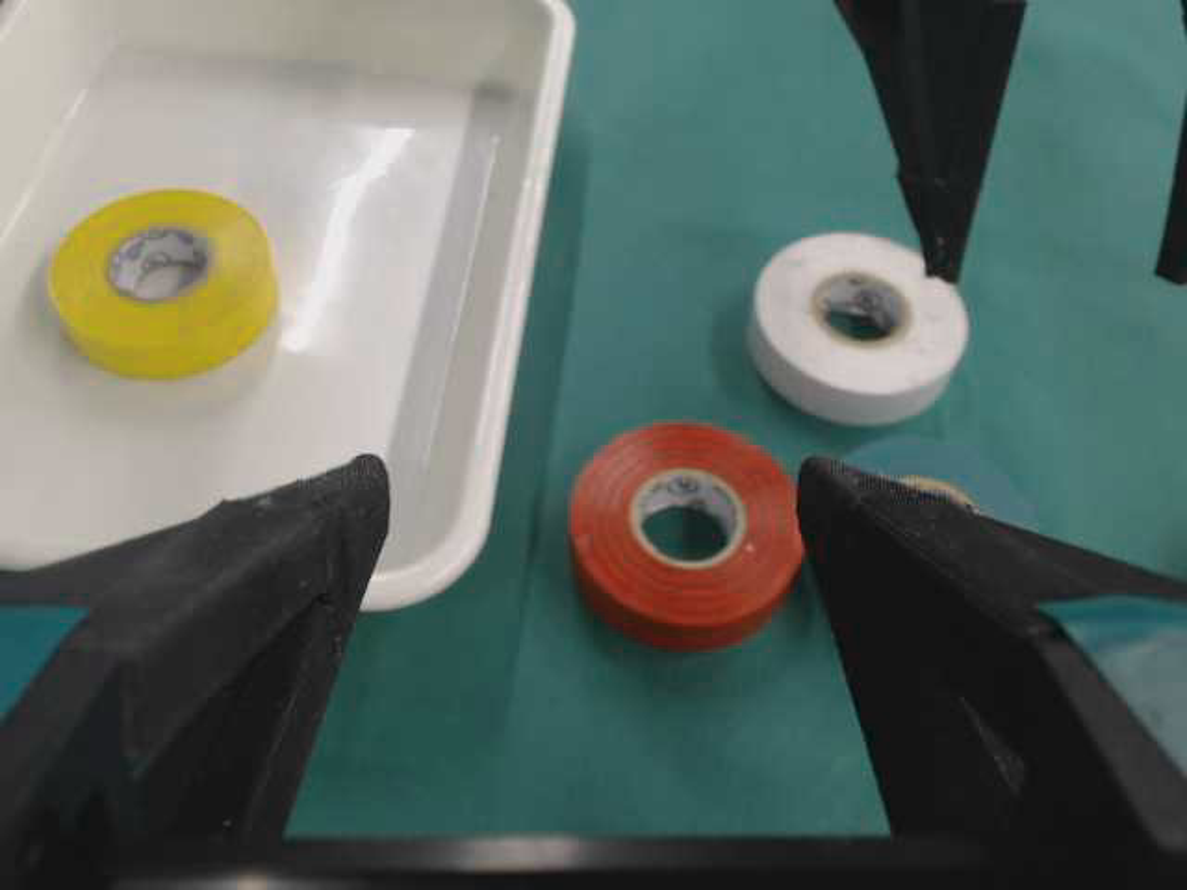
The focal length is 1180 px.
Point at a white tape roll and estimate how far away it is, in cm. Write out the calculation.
Pixel: (859, 338)
Opposite edges: (756, 296), (958, 363)
Span in pixels = √((958 - 756)² + (363 - 296)²) = 213 px
Actual span ≈ 7.4 cm
Distance = focal length × actual span / span in pixels = 1180 × 7.4 / 213 = 41.0 cm
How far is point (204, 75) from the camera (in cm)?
50.0
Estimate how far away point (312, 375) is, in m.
0.41
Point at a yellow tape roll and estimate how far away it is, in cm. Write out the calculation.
Pixel: (162, 279)
Opposite edges: (56, 306), (271, 263)
Span in pixels = √((271 - 56)² + (306 - 263)²) = 219 px
Actual span ≈ 7.2 cm
Distance = focal length × actual span / span in pixels = 1180 × 7.2 / 219 = 38.8 cm
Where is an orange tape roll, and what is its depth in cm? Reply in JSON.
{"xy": [664, 601], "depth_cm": 34.9}
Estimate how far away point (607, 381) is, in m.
0.42
